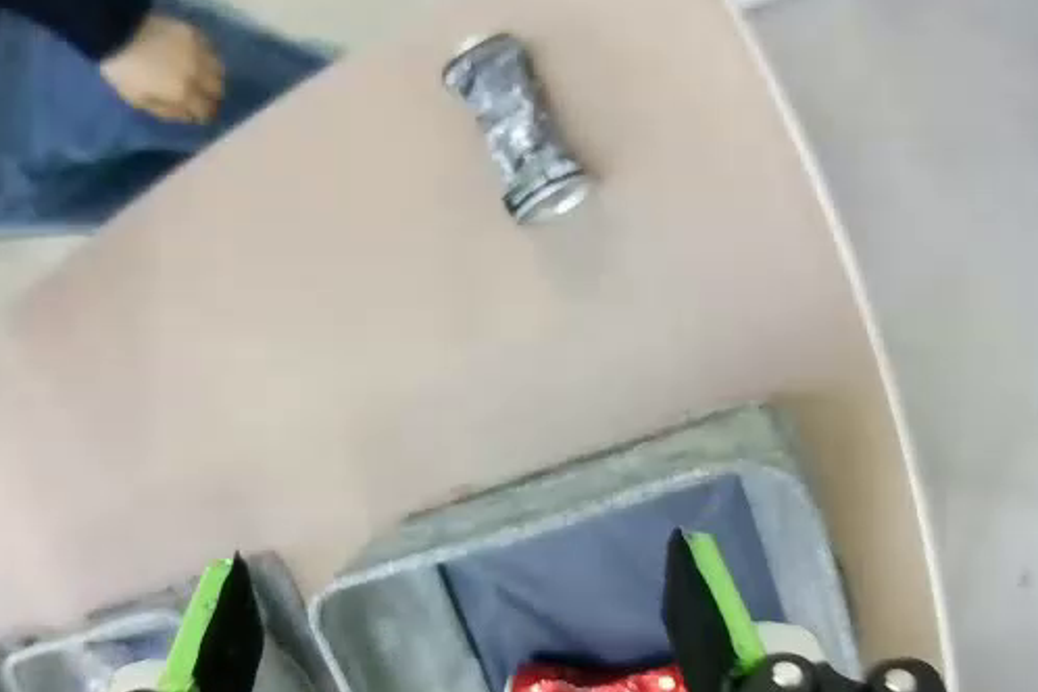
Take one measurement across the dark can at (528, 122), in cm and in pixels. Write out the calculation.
Actual span ≈ 4.3 cm
Opposite edges: (487, 143), (554, 109)
Apparent span = √((554 - 487)² + (143 - 109)²) = 75 px
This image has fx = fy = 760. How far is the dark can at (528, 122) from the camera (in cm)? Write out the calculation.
Distance from the camera = focal length · actual span / apparent span = 760 · 4.3 / 75 = 43.6 cm
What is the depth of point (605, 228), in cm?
43.1
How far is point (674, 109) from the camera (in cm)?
40.4
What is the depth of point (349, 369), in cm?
51.7
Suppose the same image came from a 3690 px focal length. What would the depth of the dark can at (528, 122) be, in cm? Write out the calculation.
Distance from the camera = focal length · actual span / apparent span = 3690 · 4.3 / 75 = 211.6 cm
